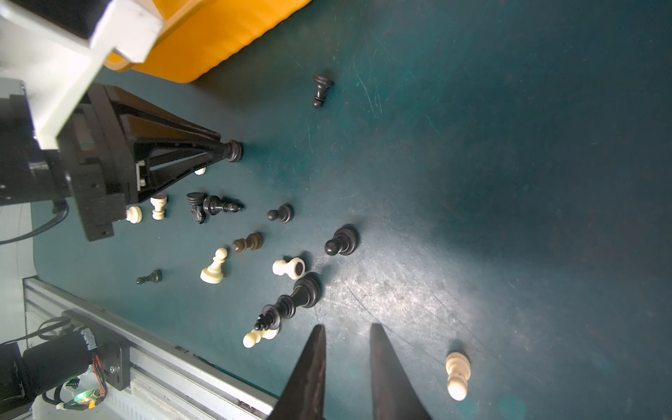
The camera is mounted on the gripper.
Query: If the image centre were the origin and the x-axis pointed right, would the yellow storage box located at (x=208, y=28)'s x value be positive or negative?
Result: negative
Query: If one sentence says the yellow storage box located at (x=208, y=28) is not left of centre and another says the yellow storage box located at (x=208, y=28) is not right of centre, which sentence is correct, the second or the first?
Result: the second
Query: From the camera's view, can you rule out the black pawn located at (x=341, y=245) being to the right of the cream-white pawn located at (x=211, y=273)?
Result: no
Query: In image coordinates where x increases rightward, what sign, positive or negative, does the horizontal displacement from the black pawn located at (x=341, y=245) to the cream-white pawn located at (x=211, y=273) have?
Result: negative
